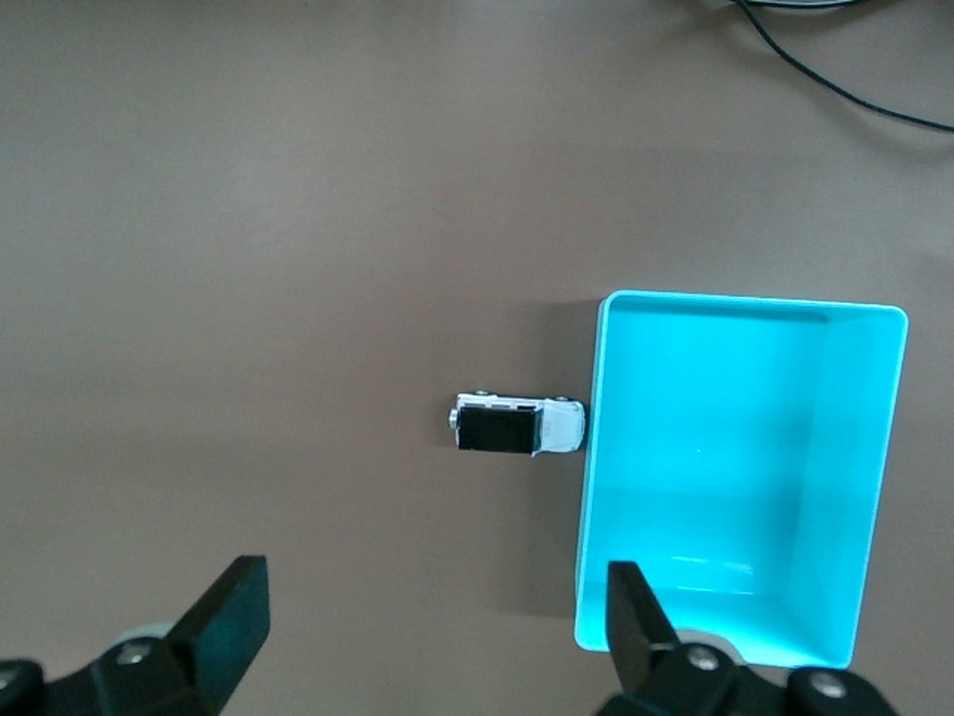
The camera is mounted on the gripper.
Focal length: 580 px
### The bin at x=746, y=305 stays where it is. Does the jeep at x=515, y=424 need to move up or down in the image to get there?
up

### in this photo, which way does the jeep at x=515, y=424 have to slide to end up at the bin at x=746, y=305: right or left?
right

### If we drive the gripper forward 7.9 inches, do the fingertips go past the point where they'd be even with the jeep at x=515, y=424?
Nope.

